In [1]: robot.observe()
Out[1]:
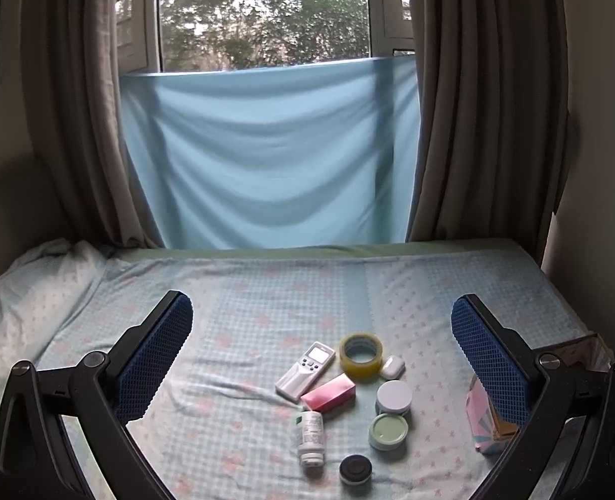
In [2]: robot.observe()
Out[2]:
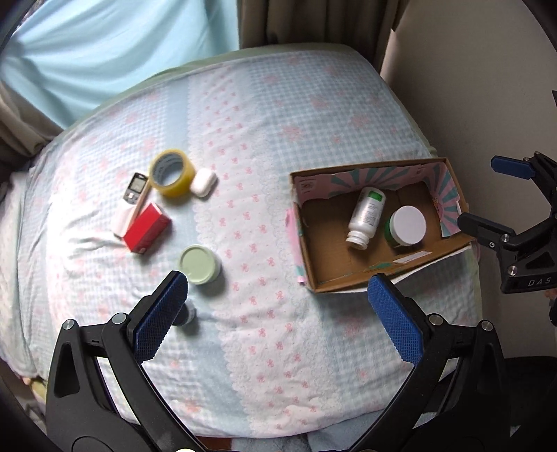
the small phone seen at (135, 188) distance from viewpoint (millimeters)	405
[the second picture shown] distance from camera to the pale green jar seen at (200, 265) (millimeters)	335
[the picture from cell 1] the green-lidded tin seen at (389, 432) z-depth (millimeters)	478
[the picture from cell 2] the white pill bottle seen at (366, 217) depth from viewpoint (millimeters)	339
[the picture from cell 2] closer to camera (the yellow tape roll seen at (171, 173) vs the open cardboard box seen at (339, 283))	open cardboard box
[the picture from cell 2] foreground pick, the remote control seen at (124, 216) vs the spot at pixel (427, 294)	spot at pixel (427, 294)
